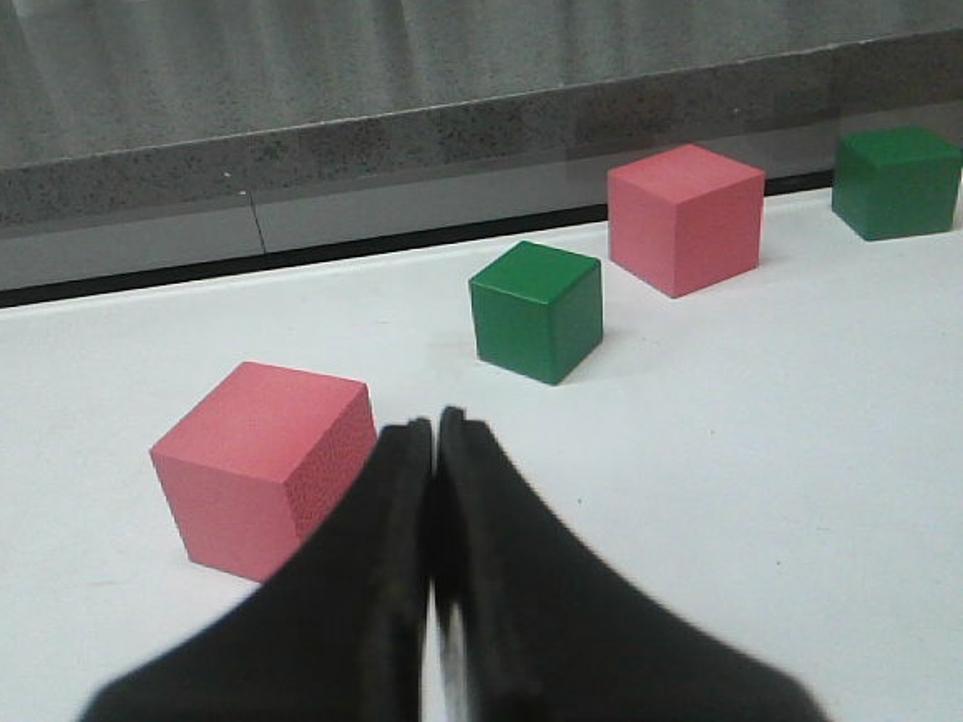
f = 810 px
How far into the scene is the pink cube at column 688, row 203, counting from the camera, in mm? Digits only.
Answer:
429
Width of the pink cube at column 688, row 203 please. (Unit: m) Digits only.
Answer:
0.082
